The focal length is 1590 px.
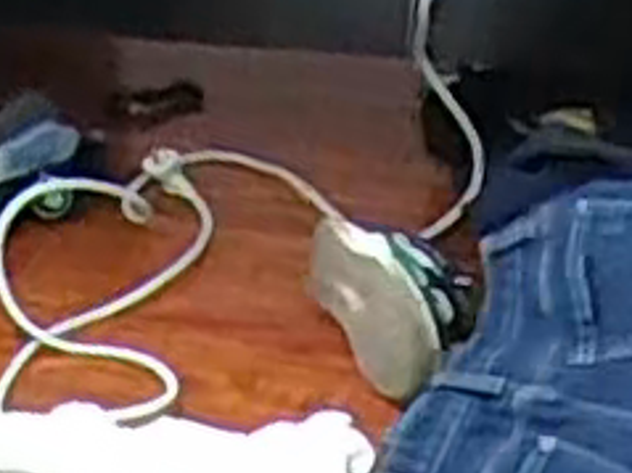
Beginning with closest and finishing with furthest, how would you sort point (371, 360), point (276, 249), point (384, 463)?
1. point (384, 463)
2. point (371, 360)
3. point (276, 249)

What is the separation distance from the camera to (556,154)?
4.112 feet

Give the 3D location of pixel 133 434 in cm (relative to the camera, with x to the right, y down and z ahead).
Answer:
(-13.3, 14.4, 116.1)

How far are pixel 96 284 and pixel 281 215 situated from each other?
0.194 m

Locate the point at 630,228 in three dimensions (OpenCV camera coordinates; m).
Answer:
(0.221, -0.006, 1.152)

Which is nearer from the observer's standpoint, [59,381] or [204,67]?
[59,381]

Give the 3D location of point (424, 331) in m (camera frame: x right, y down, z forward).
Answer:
(0.080, 0.071, 1.213)

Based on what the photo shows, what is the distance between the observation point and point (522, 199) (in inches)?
48.98

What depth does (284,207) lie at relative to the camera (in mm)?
1501

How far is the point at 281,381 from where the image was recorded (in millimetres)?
1244

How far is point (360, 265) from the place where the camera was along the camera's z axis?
1.276 m

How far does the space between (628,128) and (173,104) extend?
559 millimetres

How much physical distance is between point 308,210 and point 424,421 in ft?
1.338

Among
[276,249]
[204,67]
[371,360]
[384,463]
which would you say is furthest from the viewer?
[204,67]

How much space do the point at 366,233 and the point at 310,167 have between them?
274mm

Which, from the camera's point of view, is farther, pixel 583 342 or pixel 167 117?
pixel 167 117

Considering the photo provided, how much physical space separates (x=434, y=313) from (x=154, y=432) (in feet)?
0.782

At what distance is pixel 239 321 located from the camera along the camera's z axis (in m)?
1.322

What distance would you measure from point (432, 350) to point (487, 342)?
0.042 metres

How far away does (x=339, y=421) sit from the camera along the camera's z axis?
113.9cm

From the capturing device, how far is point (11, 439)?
3.730 ft

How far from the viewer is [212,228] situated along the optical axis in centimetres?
146.6
